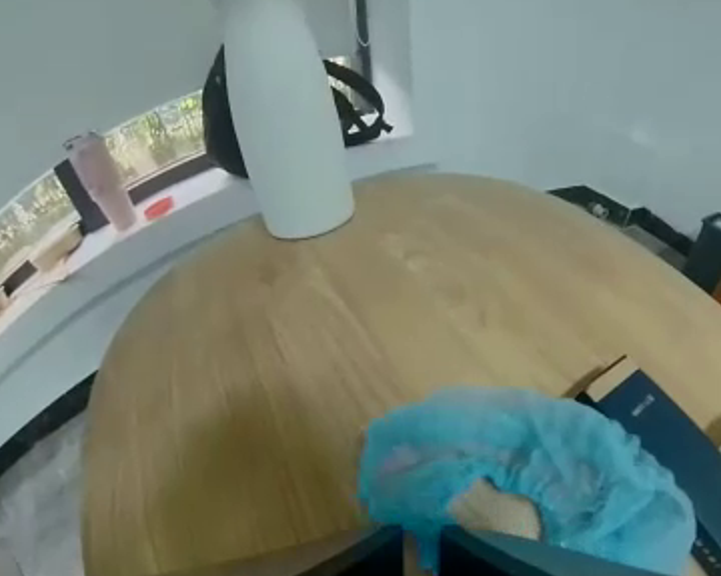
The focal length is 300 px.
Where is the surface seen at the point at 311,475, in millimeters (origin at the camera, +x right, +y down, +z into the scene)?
(-26, 85, 125)

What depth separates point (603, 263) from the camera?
210 mm

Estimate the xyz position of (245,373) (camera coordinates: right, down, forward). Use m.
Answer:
(-0.073, 0.050, 0.184)

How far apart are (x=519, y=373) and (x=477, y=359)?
25 millimetres

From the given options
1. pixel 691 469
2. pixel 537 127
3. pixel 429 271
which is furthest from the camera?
pixel 537 127

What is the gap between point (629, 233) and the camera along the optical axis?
3.474 feet

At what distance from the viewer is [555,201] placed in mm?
303

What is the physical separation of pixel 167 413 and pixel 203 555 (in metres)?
0.095

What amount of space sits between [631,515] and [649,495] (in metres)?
0.012

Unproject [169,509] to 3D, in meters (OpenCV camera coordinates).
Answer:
(-0.108, 0.106, 0.123)

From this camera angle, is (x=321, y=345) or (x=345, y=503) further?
(x=321, y=345)

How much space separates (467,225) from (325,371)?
19.2 centimetres

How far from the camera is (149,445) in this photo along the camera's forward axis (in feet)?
0.516

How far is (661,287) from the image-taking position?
17.8cm

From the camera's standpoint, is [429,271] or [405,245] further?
[405,245]

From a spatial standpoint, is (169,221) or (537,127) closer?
(169,221)

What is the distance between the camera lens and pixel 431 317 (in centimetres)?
19.0

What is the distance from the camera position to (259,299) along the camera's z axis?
0.790 ft

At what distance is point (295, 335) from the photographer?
7.91 inches

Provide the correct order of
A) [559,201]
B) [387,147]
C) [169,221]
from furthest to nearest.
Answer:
[387,147], [169,221], [559,201]

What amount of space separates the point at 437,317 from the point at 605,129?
153.2 centimetres

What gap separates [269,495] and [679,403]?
232 mm

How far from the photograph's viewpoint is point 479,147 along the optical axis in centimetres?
96.6
